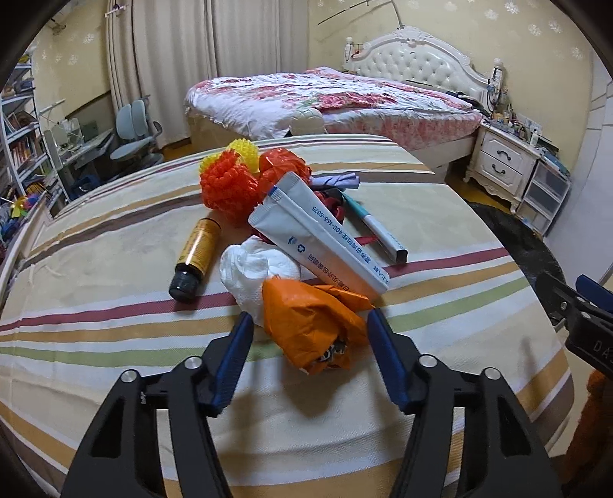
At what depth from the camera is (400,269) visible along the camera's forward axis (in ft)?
0.551

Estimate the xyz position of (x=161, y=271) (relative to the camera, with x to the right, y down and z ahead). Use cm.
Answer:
(-12.5, 1.2, 16.9)

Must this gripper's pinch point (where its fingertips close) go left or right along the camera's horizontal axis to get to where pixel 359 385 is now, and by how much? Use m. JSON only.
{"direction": "right", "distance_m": 0.027}

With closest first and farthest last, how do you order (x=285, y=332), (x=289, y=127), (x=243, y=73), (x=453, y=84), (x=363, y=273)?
(x=285, y=332) < (x=363, y=273) < (x=289, y=127) < (x=453, y=84) < (x=243, y=73)

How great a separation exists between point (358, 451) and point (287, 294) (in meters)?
0.089

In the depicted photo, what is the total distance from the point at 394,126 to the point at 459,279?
81.8cm

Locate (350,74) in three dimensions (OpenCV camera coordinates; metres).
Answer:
(0.470, -2.131, 2.086)

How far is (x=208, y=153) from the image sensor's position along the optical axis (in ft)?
1.159

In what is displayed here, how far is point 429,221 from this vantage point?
21.2cm

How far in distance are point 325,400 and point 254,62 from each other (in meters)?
3.157

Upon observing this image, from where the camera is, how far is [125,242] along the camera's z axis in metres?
0.197

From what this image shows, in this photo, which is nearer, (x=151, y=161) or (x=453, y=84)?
(x=453, y=84)

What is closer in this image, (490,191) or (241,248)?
(241,248)

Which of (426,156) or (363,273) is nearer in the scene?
(363,273)

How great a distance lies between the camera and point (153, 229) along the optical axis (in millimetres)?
209

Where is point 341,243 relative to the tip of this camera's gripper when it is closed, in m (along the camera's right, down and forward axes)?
(0.019, -0.043, 0.003)

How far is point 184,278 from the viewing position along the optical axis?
0.473ft

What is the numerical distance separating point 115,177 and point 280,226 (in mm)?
2660

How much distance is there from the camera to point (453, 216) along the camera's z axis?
0.726 feet

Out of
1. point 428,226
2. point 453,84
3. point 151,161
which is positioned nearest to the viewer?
point 428,226

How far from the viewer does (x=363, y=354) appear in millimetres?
125

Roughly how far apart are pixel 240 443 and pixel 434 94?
1.896 meters

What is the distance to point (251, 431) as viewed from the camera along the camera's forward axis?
9.4cm

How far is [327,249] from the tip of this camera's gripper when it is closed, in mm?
41

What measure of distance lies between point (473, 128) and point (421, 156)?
73.7 cm

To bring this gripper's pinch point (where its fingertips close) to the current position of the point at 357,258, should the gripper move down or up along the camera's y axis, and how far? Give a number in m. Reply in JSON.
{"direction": "up", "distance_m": 0.034}

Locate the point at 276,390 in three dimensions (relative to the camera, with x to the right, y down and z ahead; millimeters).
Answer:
(-18, 71, 111)
